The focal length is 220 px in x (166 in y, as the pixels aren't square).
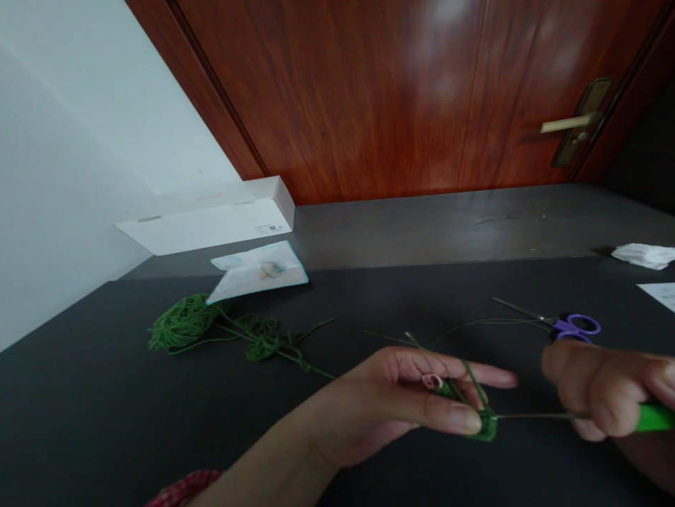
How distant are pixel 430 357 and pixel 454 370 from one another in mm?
18

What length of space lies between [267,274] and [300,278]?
7.5cm

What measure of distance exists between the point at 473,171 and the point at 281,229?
0.599 meters

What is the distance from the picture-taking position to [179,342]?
357 mm

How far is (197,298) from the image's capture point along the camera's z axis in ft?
1.284

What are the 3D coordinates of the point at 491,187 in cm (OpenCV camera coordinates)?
(49.0, -28.1, 63.2)

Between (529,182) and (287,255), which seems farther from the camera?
(529,182)

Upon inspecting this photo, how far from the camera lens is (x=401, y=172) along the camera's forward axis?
0.652m

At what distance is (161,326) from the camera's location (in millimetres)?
356

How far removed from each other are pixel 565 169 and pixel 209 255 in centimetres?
105.8

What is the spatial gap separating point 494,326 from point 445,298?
0.078 metres

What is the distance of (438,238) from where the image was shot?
1.482 ft

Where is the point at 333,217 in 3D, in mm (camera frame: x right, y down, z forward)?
(-8, -141, 667)

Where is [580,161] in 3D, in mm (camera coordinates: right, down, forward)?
(674, -341, 510)

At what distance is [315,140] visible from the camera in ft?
2.037

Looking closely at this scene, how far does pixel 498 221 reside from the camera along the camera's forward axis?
0.462 meters

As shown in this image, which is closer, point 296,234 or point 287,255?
point 287,255

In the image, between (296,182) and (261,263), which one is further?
(296,182)

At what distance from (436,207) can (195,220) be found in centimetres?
59.4

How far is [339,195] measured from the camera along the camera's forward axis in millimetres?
751

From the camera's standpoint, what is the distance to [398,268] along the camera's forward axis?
404 millimetres
